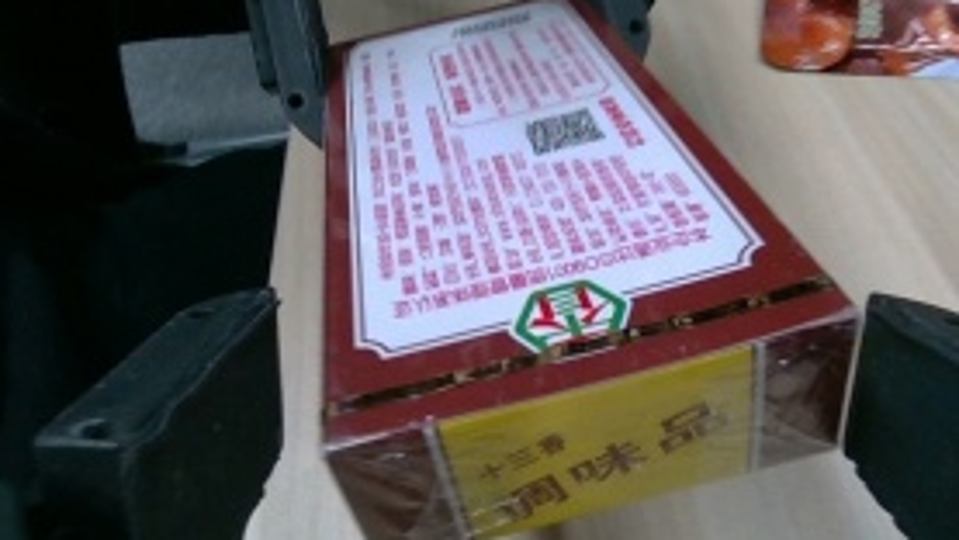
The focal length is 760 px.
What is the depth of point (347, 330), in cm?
9.9
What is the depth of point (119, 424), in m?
0.065
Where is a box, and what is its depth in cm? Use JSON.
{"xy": [590, 320], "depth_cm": 9.4}
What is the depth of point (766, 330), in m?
0.084
